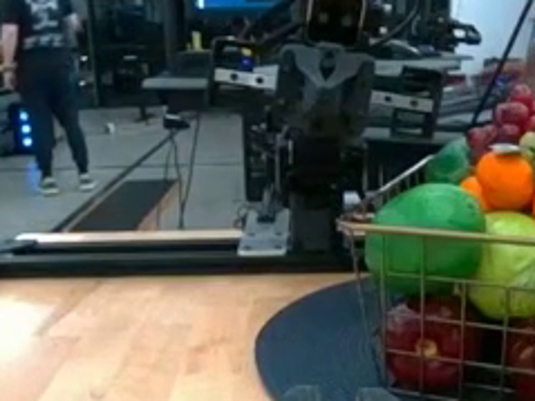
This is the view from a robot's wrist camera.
(1) Find the produce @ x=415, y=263 in the image. Is the orange @ x=504, y=175 to the right or left of it?
Solution: right
(2) Looking at the gripper camera image, is the orange @ x=504, y=175 wider than 2 inches? (Y/N)
Solution: N
(3) For reaching the orange @ x=504, y=175, does the produce go up or down in the picture?
Solution: up
